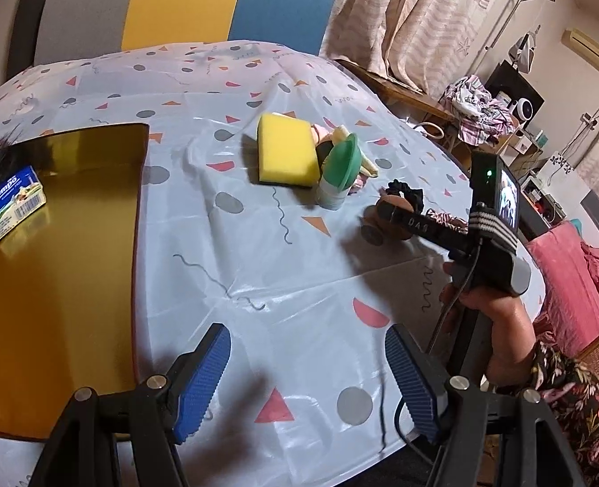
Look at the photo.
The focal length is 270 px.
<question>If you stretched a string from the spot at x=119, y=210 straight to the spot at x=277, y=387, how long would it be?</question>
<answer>about 20.8 centimetres</answer>
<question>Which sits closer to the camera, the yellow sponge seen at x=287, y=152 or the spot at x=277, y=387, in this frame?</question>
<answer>the spot at x=277, y=387</answer>
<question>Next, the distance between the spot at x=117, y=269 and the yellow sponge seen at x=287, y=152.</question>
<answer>about 22.3 centimetres</answer>
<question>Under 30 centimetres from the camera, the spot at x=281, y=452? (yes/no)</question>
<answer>yes</answer>
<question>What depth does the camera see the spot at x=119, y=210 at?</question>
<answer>about 21.8 centimetres</answer>
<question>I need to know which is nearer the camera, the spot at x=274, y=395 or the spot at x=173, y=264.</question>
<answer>the spot at x=274, y=395</answer>
